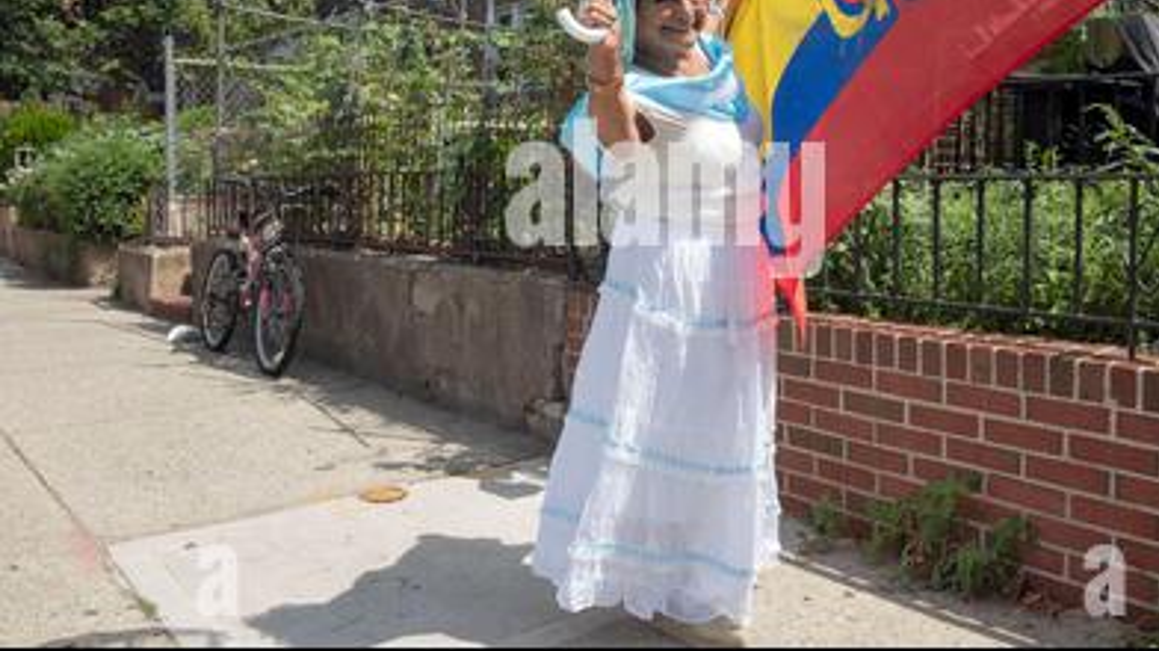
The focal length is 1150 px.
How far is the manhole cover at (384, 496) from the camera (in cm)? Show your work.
Endpoints: (360, 495), (408, 494)
True span ≈ 17.7 cm
Span in the image = √((408 − 360)² + (495 − 494)²) = 48 px
Distance = focal length × true span / span in the image = 1150 × 17.7 / 48 = 424.1 cm
